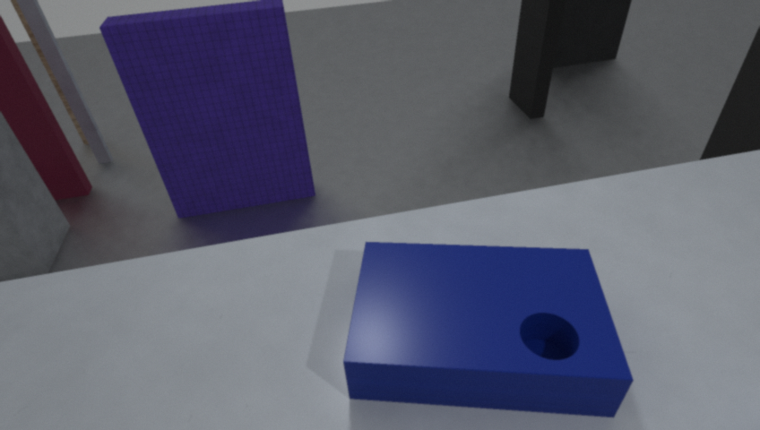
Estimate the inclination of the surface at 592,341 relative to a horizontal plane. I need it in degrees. ~0 deg
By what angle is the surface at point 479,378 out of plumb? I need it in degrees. ~0 deg
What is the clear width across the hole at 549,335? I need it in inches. ~1.8 inches
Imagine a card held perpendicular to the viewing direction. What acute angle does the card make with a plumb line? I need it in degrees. ~39 deg
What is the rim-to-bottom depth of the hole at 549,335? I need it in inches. ~1.5 inches
